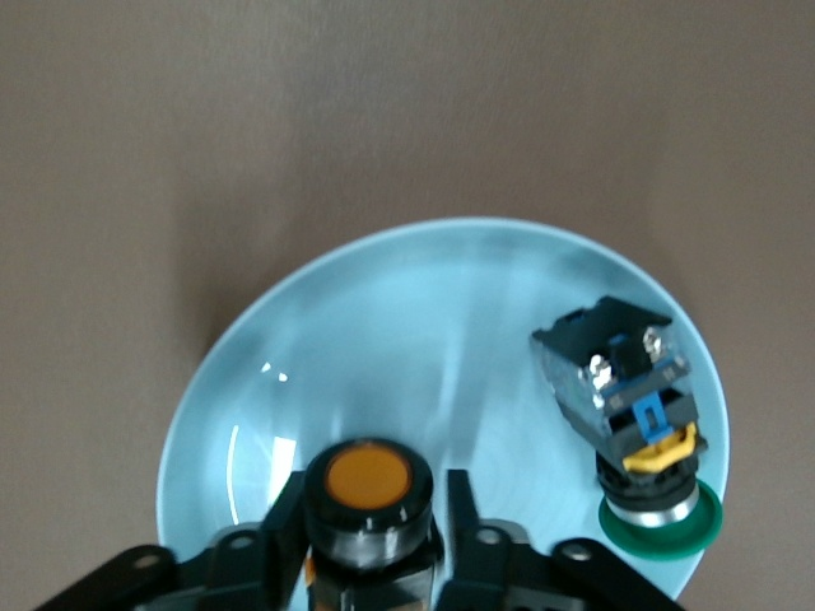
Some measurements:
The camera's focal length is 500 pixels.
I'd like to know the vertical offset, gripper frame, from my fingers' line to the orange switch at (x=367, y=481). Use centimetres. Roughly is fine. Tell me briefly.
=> Target offset 2 centimeters up.
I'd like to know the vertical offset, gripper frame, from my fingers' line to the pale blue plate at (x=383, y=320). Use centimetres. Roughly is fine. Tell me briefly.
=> Target offset 6 centimeters up.
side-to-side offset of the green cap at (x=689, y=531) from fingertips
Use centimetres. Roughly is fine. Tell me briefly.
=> Something like 10 centimeters to the right.
